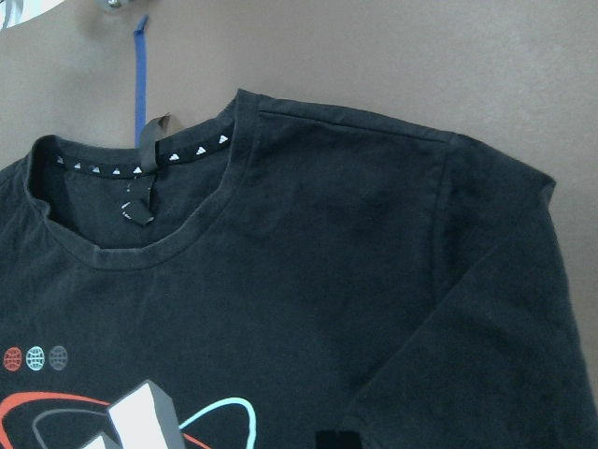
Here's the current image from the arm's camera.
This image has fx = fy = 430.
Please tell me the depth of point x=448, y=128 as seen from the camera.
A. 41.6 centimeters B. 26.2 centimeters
B.
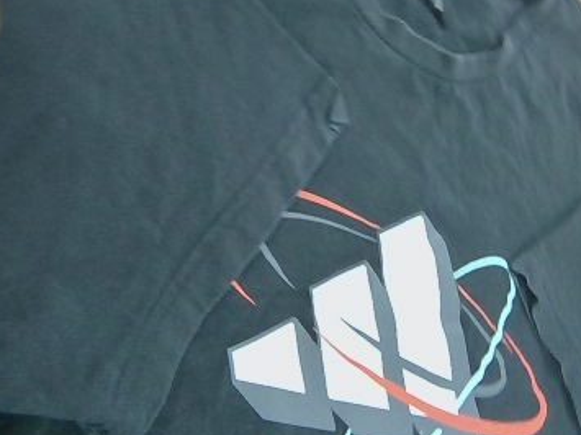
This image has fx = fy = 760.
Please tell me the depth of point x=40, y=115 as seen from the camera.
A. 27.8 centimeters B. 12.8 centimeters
A.
